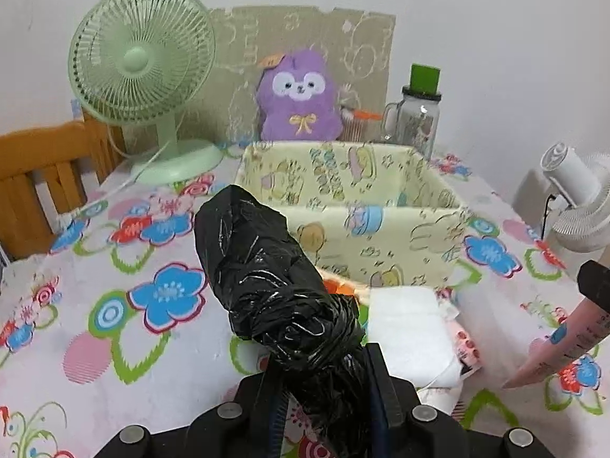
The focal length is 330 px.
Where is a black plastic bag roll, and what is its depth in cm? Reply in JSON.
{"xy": [280, 305], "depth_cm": 9.6}
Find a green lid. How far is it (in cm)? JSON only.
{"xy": [424, 75], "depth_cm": 47.0}
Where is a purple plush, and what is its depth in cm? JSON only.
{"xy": [297, 92], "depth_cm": 49.3}
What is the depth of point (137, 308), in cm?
27.6
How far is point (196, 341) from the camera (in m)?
0.26
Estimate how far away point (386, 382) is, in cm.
9.1
